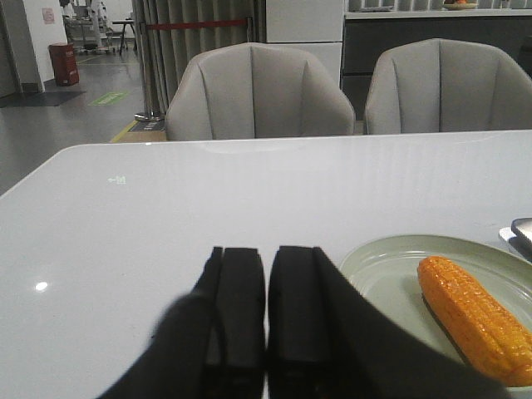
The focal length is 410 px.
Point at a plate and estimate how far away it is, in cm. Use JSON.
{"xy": [381, 268], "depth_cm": 41.4}
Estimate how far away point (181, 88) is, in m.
1.077
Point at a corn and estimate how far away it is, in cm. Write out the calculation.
Position in the image: (488, 334)
Edge pixels: (456, 343), (497, 301)
Size in pixels = √((497 - 456)² + (343 - 301)²) = 59 px
True size ≈ 4.4 cm
Depth = focal length × true size / size in pixels = 410 × 4.4 / 59 = 30.6 cm
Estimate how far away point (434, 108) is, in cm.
119.0
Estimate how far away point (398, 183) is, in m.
0.645
